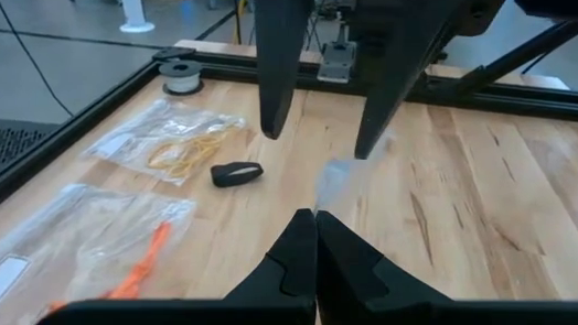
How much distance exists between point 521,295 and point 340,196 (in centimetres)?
18.2

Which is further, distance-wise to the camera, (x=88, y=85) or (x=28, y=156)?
(x=88, y=85)

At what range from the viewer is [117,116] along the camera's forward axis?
510 mm

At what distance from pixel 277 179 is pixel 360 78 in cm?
26.8

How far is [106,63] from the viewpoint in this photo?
2.659m

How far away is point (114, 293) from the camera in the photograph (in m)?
0.276

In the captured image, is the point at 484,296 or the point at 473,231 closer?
the point at 484,296

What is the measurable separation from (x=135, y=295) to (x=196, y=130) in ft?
0.846

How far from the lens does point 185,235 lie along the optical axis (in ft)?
1.100

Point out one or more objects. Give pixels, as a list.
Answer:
- clear bag (174,141)

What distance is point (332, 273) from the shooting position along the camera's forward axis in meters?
0.077

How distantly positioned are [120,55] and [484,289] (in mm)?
3057

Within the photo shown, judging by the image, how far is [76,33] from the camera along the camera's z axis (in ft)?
10.379

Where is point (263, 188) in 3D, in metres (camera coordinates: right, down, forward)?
(-0.029, 0.029, 0.395)

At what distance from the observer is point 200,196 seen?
380mm

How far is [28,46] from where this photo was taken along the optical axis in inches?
113.19

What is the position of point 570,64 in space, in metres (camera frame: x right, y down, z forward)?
(2.125, -0.740, 2.722)
